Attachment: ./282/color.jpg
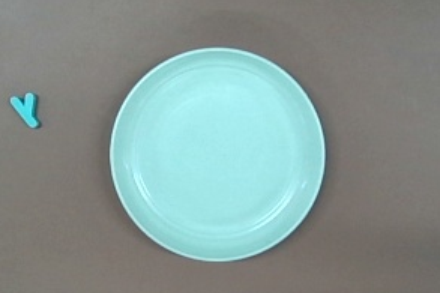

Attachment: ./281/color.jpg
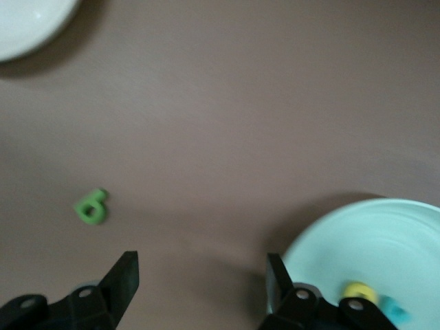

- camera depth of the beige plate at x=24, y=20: 24.9 cm
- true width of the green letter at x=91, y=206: 2.8 cm
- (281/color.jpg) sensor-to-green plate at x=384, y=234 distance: 23.6 cm
